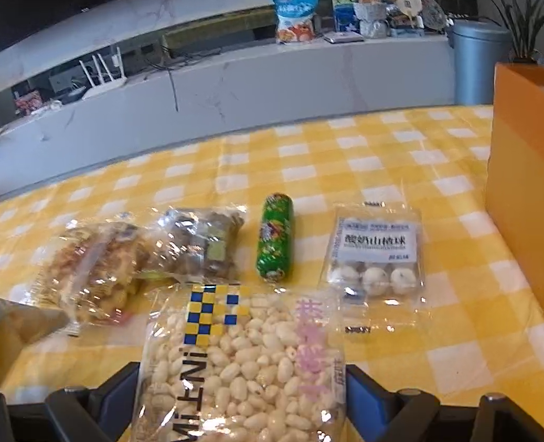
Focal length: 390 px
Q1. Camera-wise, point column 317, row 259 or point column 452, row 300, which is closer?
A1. The nearer one is point column 452, row 300.

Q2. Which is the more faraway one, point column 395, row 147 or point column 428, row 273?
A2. I think point column 395, row 147.

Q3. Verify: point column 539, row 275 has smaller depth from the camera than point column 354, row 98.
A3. Yep

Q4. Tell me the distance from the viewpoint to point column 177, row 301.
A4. Its depth is about 13.3 centimeters.

